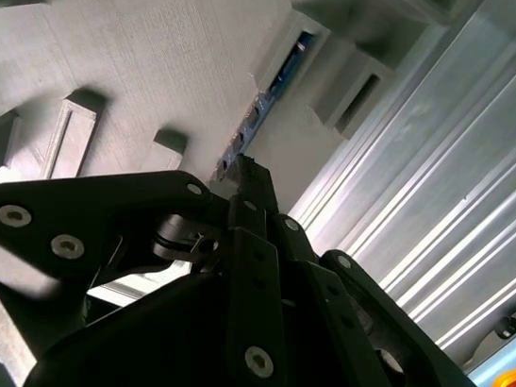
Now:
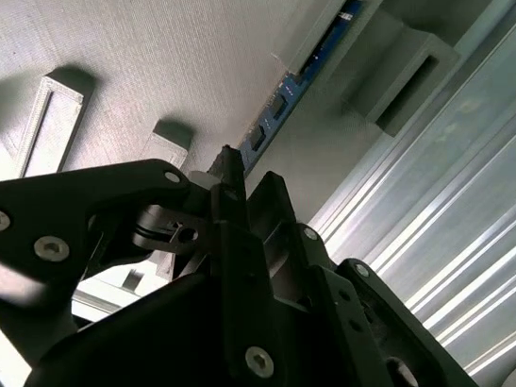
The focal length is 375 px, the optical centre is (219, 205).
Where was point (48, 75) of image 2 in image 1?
[67, 97]
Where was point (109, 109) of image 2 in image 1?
[118, 123]
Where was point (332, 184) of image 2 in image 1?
[307, 179]
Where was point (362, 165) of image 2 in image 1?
[332, 162]
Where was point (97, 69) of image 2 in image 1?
[107, 90]
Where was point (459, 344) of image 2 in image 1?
[433, 317]
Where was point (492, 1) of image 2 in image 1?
[430, 24]
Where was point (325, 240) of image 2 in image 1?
[306, 228]
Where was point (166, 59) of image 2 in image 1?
[162, 81]
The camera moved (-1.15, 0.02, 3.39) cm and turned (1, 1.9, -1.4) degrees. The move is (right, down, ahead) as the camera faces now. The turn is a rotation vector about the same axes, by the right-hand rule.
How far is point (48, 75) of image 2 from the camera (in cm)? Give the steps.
Same point in image 1: (67, 97)
Lens distortion: small
Corrected for the turn = (67, 97) rotated by (-1, -1.9, 1.4) degrees = (56, 99)
Disparity in y = 99 − 75 = 24 px
Pixels from centre = 99 − 205 = -106 px
Depth = (focal length × move down − pixels from centre × move ahead) ÷ disparity = (375 × 0.02 − (-106) × 3.39) ÷ 24 = (7.5 − (-359.34)) ÷ 24 = 366.84 ÷ 24 = 15.3 cm
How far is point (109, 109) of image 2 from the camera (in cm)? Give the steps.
Same point in image 1: (118, 123)
Lens distortion: small
Corrected for the turn = (118, 123) rotated by (-1, -1.9, 1.4) degrees = (107, 126)
Disparity in y = 126 − 109 = 17 px
Pixels from centre = 126 − 205 = -79 px
Depth = (focal length × move down − pixels from centre × move ahead) ÷ disparity = (375 × 0.02 − (-79) × 3.39) ÷ 17 = (7.5 − (-267.81)) ÷ 17 = 275.31 ÷ 17 = 16.2 cm
